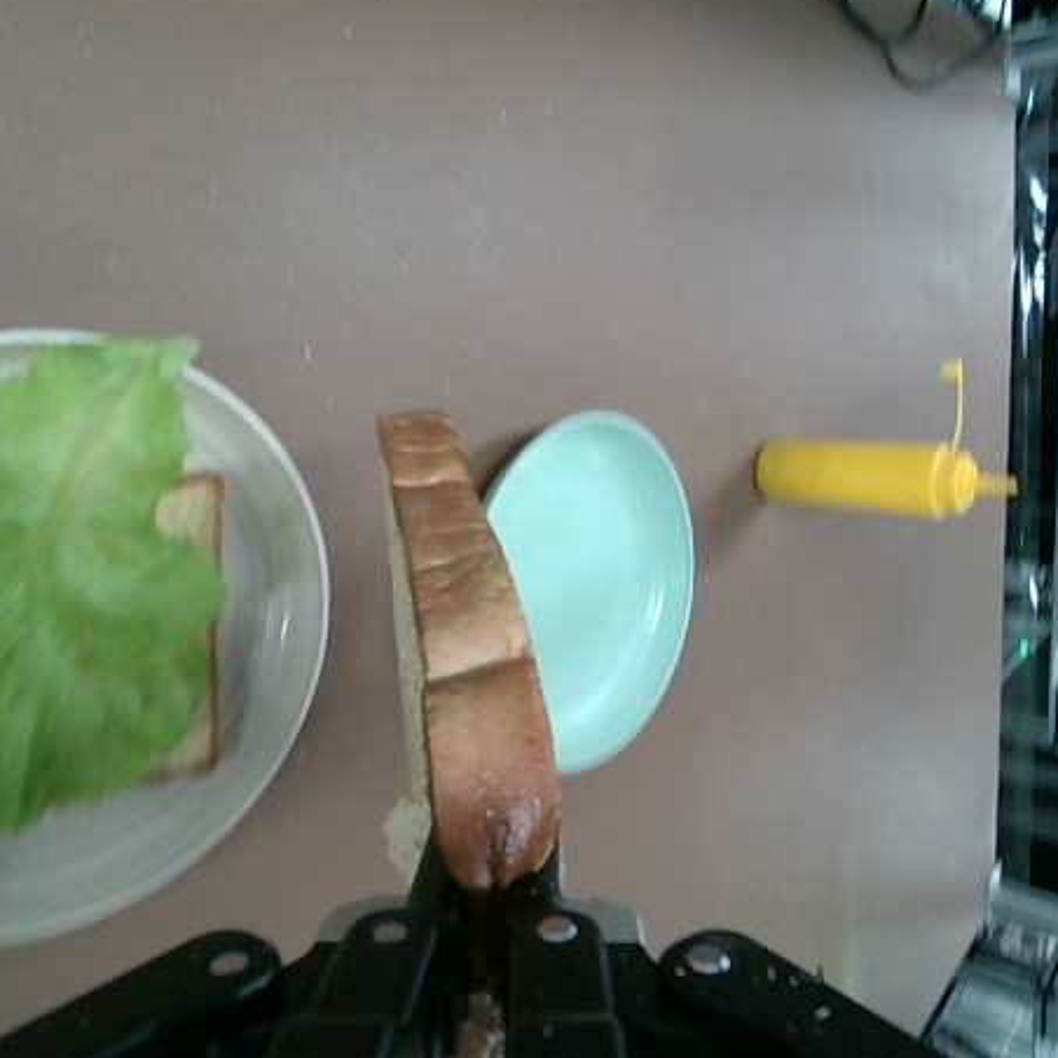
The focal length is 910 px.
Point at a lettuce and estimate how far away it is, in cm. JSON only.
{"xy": [5, 581], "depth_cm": 28.1}
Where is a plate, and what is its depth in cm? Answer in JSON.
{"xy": [277, 626], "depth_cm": 37.7}
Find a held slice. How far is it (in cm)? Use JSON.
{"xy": [469, 647], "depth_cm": 14.6}
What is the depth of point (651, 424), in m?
0.595
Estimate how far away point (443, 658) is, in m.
0.144
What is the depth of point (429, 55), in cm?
43.2
